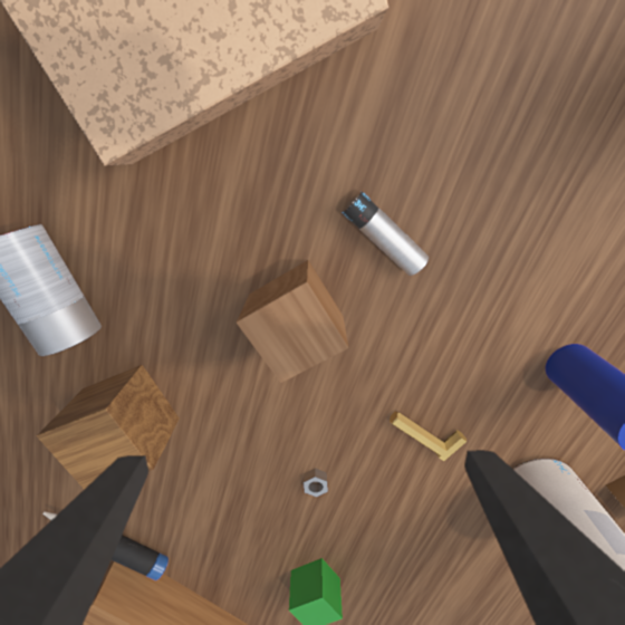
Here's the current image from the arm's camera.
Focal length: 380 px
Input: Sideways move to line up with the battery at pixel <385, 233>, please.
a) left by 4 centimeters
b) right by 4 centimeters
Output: b) right by 4 centimeters
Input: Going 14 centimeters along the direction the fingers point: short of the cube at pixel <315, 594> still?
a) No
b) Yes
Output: a) No
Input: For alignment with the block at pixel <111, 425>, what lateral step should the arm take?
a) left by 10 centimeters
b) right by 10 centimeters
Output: a) left by 10 centimeters
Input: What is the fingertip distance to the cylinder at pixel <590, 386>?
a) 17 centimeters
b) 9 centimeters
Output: a) 17 centimeters
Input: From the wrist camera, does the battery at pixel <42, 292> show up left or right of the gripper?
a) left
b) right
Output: a) left
